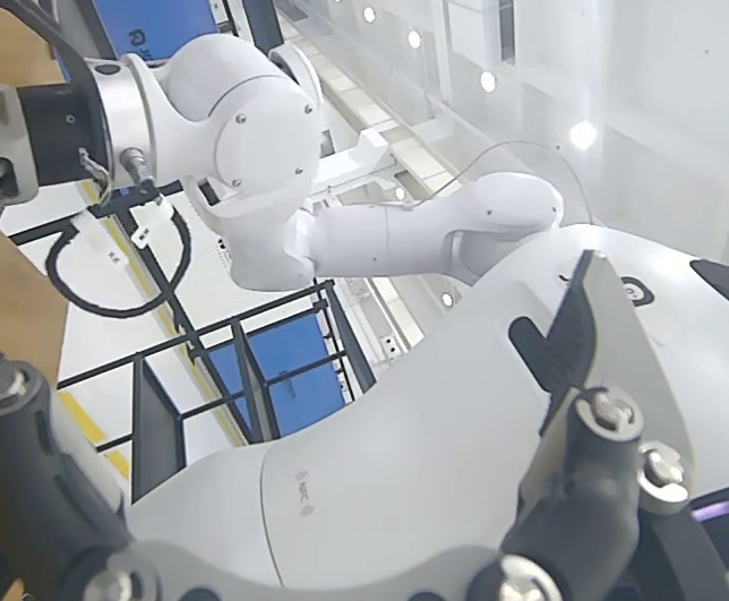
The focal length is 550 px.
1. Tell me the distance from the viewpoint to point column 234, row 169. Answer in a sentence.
The distance from the camera to point column 234, row 169 is 31.6 cm.
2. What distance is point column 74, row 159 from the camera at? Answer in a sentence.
The distance from the camera to point column 74, row 159 comes out to 27.4 cm.
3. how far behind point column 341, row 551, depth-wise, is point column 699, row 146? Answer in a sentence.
From the viewpoint, point column 699, row 146 is farther than point column 341, row 551 by approximately 375.3 cm.
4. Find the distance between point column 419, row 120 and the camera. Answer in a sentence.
Measured from the camera, point column 419, row 120 is 657.4 cm away.
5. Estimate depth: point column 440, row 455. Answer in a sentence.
From where the picture was taken, point column 440, row 455 is about 44.1 cm away.
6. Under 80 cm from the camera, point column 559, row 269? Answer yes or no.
Yes.
